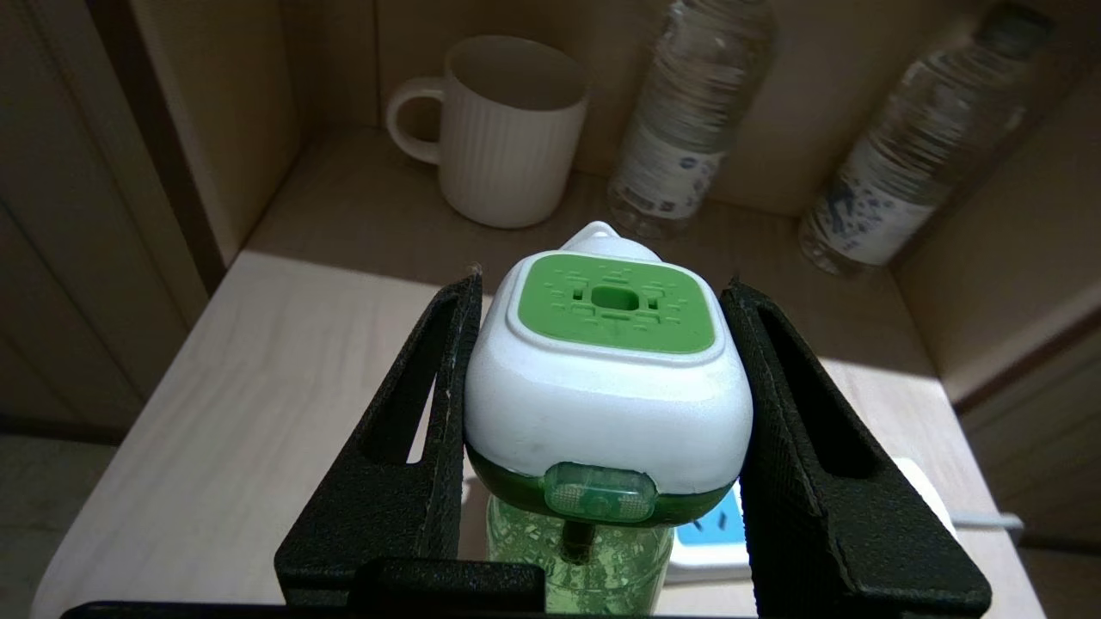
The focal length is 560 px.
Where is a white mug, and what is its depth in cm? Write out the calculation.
Pixel: (521, 177)
Endpoints: (390, 99), (574, 151)
Size in pixels = √((574 - 390)² + (151 - 99)²) = 191 px
Physical size ≈ 11.8 cm
Depth = focal length × physical size / size in pixels = 560 × 11.8 / 191 = 34.6 cm
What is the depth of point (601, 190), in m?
0.431
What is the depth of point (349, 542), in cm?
6.2
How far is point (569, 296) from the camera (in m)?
0.091
